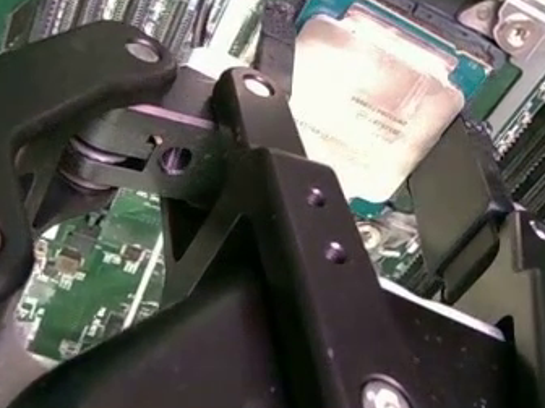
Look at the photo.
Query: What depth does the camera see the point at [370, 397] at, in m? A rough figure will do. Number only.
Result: 0.06
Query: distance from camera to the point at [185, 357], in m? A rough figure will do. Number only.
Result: 0.07
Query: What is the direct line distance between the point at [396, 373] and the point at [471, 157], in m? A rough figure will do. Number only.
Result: 0.08
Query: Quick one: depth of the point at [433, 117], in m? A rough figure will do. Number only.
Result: 0.15
